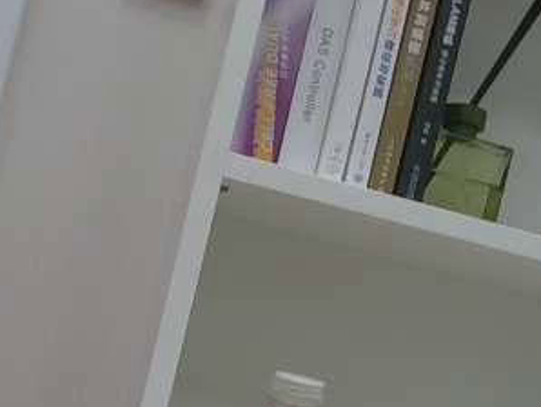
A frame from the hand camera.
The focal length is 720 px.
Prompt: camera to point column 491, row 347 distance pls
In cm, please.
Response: 77.1 centimetres

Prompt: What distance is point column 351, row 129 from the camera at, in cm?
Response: 56.9 centimetres

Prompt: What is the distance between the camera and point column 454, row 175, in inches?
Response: 25.6 inches

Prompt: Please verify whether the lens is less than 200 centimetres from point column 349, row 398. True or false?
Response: True

